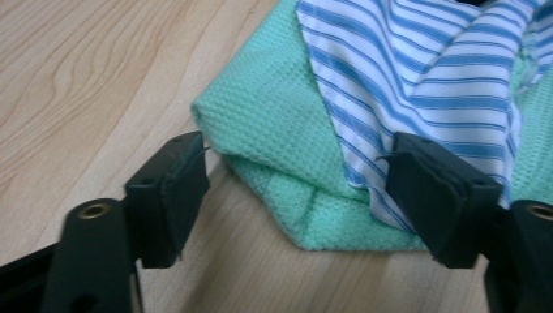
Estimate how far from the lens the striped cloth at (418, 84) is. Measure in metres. 0.101
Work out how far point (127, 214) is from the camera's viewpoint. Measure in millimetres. 64
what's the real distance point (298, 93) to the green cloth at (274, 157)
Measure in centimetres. 2.3
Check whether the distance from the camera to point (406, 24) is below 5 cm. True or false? false
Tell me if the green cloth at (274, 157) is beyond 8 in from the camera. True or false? false
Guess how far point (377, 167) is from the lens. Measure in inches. 3.4
